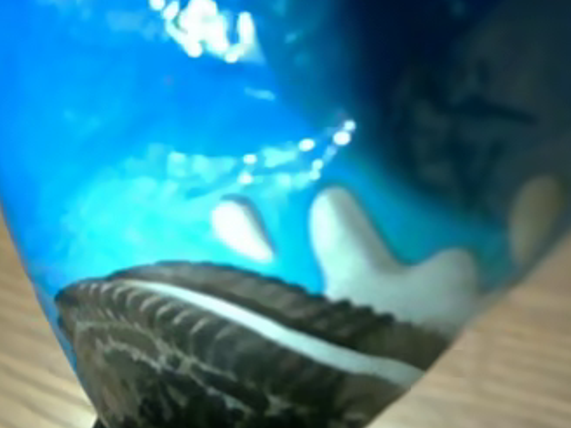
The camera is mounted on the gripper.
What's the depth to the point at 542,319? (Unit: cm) 23.9
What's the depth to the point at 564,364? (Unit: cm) 23.8
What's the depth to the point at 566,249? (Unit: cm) 23.8
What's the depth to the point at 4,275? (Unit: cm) 26.9
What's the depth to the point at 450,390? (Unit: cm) 24.3
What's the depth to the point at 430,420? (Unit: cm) 24.4
